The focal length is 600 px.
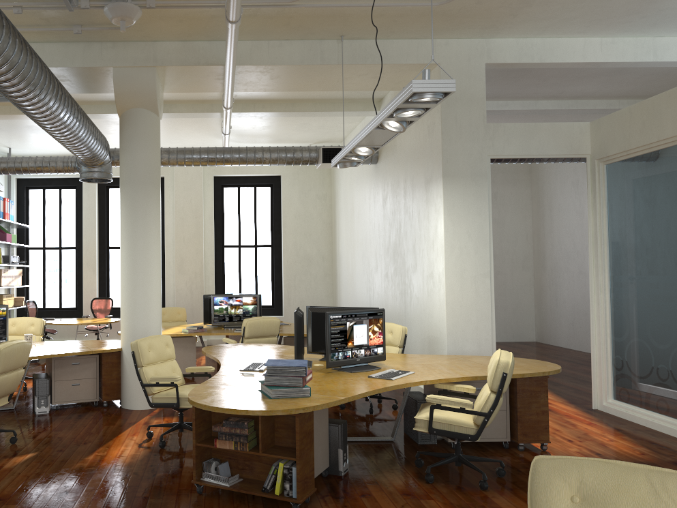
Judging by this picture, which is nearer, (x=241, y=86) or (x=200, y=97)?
(x=241, y=86)

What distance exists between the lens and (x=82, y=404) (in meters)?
7.26

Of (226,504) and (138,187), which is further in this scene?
(138,187)

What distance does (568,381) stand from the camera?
9.78m

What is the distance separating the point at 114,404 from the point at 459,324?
14.2 ft

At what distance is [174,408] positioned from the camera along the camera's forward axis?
5757 mm

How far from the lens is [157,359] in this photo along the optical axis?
5.86m

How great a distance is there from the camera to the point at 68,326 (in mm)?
13064

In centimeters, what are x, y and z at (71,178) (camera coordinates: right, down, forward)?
(-621, -178, 1336)

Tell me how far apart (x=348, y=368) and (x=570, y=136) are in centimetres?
422

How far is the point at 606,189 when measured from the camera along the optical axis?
7795 millimetres

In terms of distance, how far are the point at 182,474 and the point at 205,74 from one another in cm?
482

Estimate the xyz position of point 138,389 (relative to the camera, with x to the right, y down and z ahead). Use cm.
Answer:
(-241, 166, 705)

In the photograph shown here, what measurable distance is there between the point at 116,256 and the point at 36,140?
8.48 meters

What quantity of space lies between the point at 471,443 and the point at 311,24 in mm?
4711

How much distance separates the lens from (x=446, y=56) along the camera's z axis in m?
7.64

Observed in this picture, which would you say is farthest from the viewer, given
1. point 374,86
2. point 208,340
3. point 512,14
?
point 208,340

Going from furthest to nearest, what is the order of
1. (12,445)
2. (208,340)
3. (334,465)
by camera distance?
1. (208,340)
2. (12,445)
3. (334,465)

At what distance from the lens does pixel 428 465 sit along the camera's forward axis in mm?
5389

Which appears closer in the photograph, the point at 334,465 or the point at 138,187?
the point at 334,465

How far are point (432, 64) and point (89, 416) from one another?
585cm

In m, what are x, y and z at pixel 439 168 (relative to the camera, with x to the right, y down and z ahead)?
(1.18, -1.03, 7.68)

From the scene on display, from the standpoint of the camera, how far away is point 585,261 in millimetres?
13312
